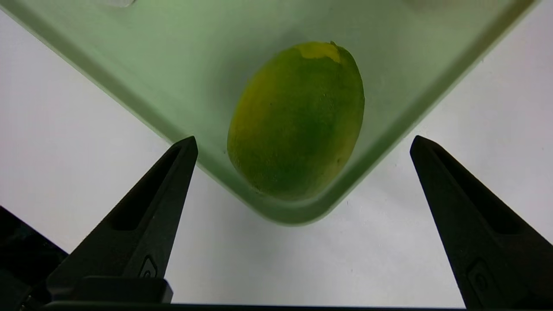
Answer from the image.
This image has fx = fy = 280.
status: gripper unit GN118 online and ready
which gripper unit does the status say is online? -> the gripper unit online is GN118.
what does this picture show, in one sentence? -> it shows a mango-like green fruit resting in a light green tray between a gripper's two black fingers.
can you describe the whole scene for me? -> a green fruit with a yellow patch near its tip is lying in the corner of a pale green tray. the tray sits on a plain white surface, and two dark gripper fingers reach in from the left and right. the edges of the photo are rather dark.
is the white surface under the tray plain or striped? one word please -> plain
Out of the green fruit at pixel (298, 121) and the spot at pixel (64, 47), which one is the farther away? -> spot at pixel (64, 47)
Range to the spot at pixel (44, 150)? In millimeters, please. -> 202
